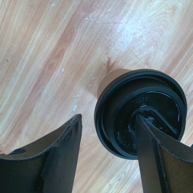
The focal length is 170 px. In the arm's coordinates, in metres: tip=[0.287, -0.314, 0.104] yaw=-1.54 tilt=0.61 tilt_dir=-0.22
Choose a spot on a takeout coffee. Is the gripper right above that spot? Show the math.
Takeout coffee: at (144, 100)
Going straight down, the gripper lands at: (108, 120)
Error right in the picture ≈ 0.027 m
Error up in the picture ≈ 0.019 m
Picture right, in the arm's axes = (cos(yaw), sin(yaw)) = (cos(-1.54), sin(-1.54)) = (0.031, -1.000)
Picture up, in the arm's axes = (-sin(yaw), cos(yaw)) = (1.000, 0.031)
Move = error right · picture right + error up · picture up = 0.027 · (0.031, -1.000) + 0.019 · (1.000, 0.031) = (0.020, -0.026) m
New position = tip + move = (0.287, -0.314) + (0.020, -0.026) = (0.307, -0.340) m
Distance to move = √(0.020² + (-0.026)²) = 0.033 m
Lined up (within 0.02 m)? 0.033 ≥ 0.02, so no
